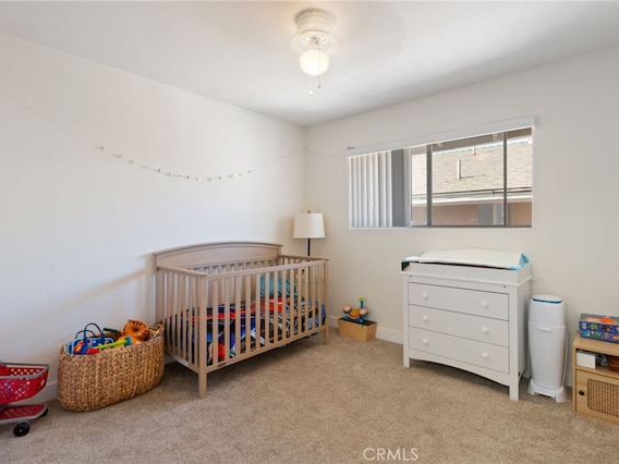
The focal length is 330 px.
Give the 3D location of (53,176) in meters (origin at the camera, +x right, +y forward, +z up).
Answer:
(-1.69, 2.21, 0.36)

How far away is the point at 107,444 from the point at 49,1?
2.31 m

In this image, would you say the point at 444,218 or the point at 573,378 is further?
the point at 444,218

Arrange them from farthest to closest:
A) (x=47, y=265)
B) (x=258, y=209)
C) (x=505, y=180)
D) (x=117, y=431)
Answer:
1. (x=258, y=209)
2. (x=505, y=180)
3. (x=47, y=265)
4. (x=117, y=431)

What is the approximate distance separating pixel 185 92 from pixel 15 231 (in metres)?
1.62

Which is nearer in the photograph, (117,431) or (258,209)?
(117,431)

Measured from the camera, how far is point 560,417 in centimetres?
188

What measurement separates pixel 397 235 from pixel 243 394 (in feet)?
6.35

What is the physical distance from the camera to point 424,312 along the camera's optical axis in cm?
249

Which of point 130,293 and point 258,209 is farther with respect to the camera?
point 258,209

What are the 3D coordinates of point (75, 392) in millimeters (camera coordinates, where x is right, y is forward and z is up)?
(-1381, 1976, -952)

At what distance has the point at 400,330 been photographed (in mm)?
3157

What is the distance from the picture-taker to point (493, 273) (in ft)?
7.12

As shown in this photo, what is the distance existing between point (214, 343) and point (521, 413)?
1.97m

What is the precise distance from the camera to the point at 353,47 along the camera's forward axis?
6.91ft

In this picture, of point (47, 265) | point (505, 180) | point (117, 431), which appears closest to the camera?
point (117, 431)

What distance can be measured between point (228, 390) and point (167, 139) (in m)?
2.02

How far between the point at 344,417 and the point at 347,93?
2.51m

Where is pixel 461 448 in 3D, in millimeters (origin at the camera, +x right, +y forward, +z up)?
(770, 1640, -1093)

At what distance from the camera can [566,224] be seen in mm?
2277

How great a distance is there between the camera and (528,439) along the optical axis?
5.56ft

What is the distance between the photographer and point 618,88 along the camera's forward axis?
2.08m

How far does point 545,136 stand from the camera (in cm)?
235
